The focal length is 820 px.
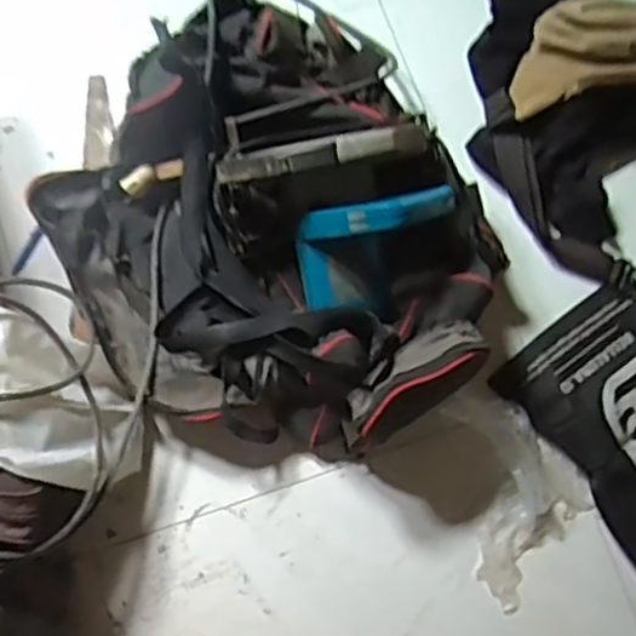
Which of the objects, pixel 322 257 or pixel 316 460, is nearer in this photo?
pixel 322 257

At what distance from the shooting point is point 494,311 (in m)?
1.100

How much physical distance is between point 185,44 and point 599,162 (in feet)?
1.791

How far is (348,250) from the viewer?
900 millimetres

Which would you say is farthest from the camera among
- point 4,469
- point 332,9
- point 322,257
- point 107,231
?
point 332,9

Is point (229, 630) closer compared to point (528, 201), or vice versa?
point (229, 630)

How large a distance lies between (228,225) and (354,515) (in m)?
0.383

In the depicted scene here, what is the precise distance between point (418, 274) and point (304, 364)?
15.8 cm

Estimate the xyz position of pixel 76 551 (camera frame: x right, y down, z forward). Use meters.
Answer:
(-0.289, 0.280, 0.968)

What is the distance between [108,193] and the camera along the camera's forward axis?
981 mm

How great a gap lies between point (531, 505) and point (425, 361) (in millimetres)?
241

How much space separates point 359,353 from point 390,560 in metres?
0.275

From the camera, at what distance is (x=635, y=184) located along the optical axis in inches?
43.80

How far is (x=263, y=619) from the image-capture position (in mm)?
979

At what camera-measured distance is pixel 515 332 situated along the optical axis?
42.71 inches

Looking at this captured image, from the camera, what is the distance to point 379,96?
1033 millimetres

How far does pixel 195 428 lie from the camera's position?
1013mm

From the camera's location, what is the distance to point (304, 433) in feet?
3.338

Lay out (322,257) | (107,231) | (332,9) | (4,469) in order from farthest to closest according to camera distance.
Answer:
(332,9) > (107,231) > (322,257) > (4,469)

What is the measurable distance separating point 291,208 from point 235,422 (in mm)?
259

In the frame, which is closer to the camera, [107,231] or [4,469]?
[4,469]

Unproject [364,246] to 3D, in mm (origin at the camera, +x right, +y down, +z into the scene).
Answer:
(49, -78, 894)

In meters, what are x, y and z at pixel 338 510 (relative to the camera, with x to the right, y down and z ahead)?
(0.023, 0.234, 1.013)
